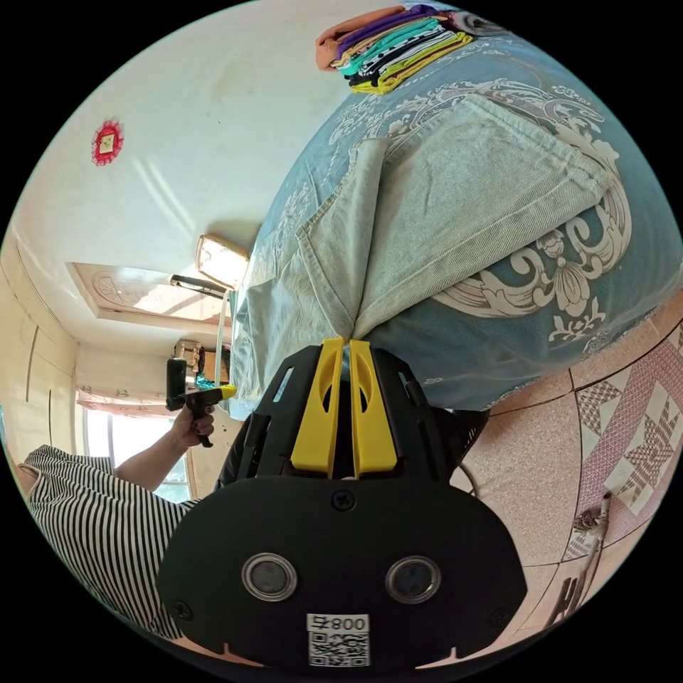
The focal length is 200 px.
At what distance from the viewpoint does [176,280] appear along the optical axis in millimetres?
1499

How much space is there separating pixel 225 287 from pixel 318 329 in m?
1.647

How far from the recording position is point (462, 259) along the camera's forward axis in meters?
0.141

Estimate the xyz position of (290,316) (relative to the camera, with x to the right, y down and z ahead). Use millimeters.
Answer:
(-110, -65, 425)

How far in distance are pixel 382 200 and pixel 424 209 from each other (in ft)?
0.292

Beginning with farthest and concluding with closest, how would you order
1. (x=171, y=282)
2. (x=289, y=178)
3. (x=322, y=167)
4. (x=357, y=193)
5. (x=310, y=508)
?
(x=171, y=282), (x=289, y=178), (x=322, y=167), (x=357, y=193), (x=310, y=508)

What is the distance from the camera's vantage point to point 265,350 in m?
0.549

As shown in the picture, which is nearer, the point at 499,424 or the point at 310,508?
the point at 310,508

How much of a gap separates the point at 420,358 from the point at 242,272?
5.245 ft

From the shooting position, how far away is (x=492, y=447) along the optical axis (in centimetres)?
59.6

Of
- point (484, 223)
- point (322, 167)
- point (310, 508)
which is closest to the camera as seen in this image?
point (310, 508)

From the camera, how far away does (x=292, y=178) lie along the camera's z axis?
0.756m

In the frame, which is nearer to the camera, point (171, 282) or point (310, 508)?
point (310, 508)

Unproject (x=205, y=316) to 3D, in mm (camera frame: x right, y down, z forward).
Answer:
(-1897, -420, 2408)

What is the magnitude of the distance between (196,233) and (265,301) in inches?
47.91

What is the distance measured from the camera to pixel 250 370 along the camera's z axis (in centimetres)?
75.2

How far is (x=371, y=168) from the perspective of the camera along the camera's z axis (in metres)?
0.223

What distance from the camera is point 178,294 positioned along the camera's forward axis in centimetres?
181.9

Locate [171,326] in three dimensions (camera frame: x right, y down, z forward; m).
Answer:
(-2.438, -0.299, 2.252)

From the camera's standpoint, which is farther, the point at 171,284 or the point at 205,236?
the point at 171,284

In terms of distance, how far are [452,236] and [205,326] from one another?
3197 millimetres

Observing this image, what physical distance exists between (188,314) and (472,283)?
3.089 meters

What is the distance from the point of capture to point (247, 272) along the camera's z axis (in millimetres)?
1296
